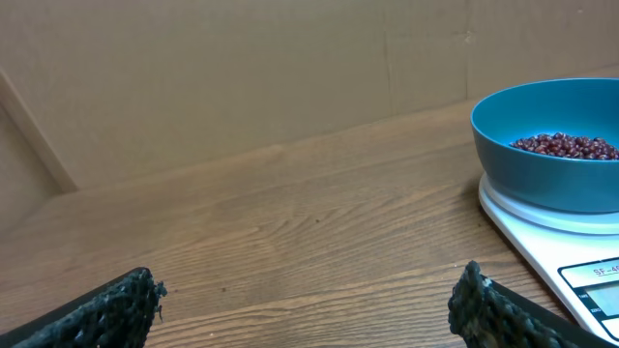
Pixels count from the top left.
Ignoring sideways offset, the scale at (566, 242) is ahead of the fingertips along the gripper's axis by 13.5 cm.
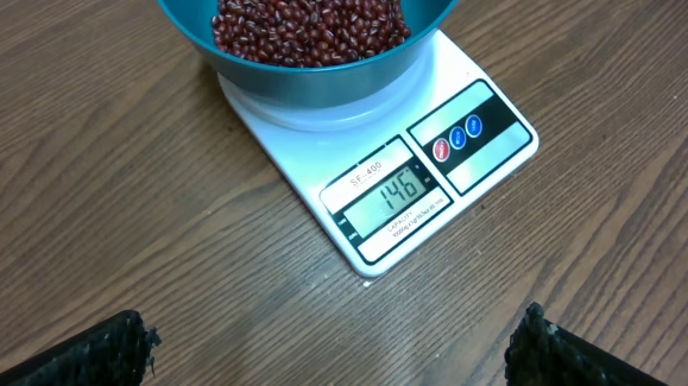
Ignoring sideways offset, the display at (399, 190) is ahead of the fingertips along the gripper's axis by 14.6 cm.
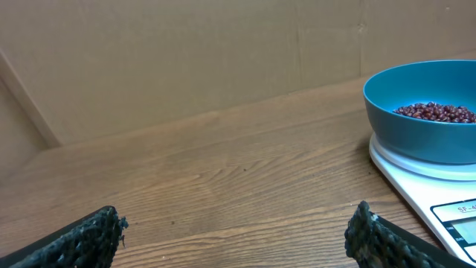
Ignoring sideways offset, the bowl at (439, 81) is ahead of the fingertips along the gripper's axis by 25.8 cm.
